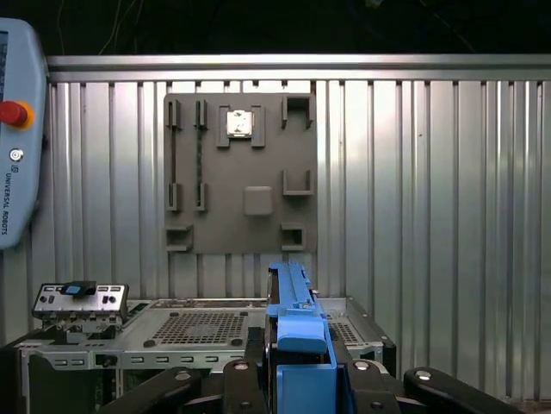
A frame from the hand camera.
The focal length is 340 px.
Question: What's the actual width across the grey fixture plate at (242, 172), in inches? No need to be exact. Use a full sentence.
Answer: The estimated width of the grey fixture plate at (242, 172) is 8in.

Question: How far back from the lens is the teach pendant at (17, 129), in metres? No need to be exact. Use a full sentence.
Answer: In this image, the depth of the teach pendant at (17, 129) is roughly 0.43m.

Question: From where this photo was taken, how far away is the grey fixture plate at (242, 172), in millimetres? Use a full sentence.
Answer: Relative to the camera, the grey fixture plate at (242, 172) sits at a depth of 461mm.

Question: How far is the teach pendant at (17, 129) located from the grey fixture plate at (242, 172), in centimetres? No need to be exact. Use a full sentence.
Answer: Between the teach pendant at (17, 129) and the grey fixture plate at (242, 172), the distance is 29cm.

